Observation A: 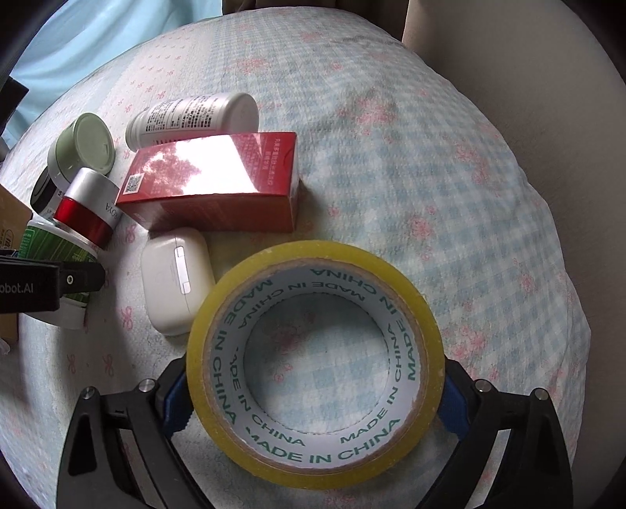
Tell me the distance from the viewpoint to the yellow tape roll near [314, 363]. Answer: about 108 mm
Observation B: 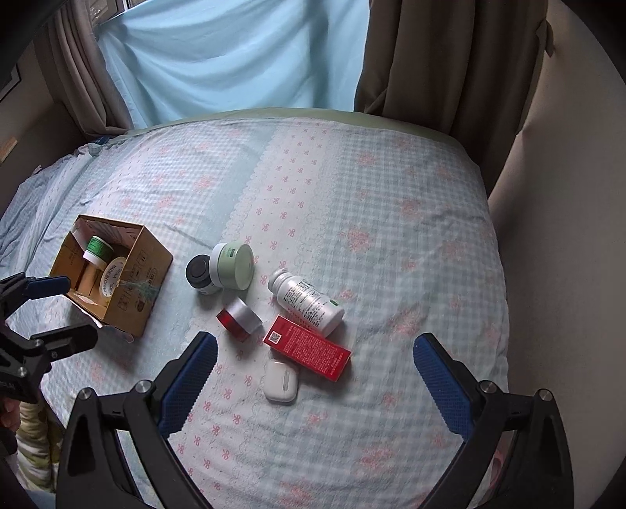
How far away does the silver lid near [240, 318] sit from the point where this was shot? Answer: about 294 mm
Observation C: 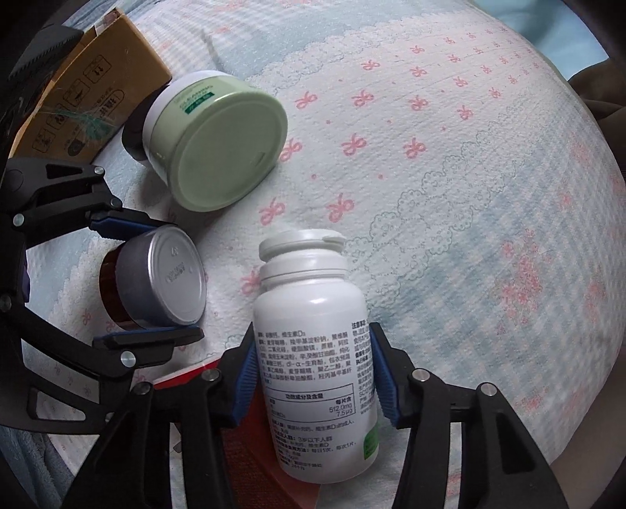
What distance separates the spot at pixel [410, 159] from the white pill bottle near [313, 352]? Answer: about 119 mm
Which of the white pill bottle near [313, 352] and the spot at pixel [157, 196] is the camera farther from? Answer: the spot at pixel [157, 196]
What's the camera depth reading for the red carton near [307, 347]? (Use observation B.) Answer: about 278 mm
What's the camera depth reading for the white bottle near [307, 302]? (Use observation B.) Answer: about 297 mm
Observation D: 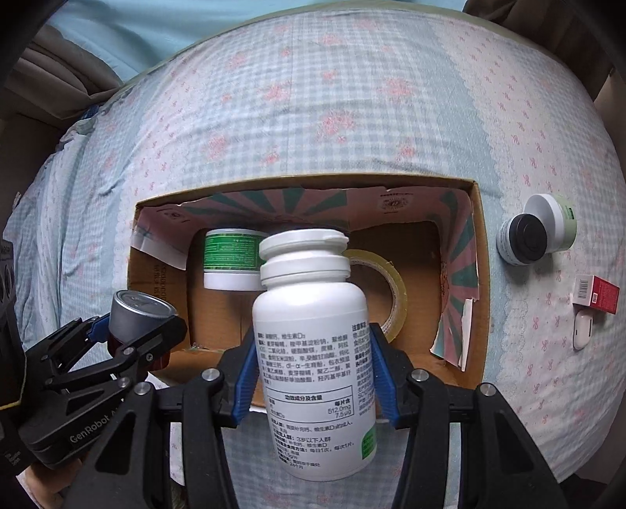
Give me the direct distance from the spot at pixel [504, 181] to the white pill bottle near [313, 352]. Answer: about 300 mm
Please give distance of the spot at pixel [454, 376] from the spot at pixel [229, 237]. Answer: about 229 mm
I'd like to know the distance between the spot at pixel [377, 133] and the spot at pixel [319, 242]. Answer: about 226 mm
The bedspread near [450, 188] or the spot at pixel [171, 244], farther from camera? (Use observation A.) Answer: the bedspread near [450, 188]
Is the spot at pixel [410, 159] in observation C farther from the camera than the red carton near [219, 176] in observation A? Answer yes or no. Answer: yes
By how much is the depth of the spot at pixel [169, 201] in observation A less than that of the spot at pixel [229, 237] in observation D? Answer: 108 mm
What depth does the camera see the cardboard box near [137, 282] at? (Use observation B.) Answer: about 306 mm
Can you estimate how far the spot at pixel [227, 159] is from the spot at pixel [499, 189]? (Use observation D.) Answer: about 349 mm
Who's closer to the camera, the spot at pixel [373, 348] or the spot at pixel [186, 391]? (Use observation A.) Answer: the spot at pixel [186, 391]
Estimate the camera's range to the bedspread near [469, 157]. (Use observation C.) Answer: about 122 mm
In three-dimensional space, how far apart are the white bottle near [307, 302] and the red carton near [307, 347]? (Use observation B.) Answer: about 56 mm
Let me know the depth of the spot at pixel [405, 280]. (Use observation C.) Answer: about 120 mm
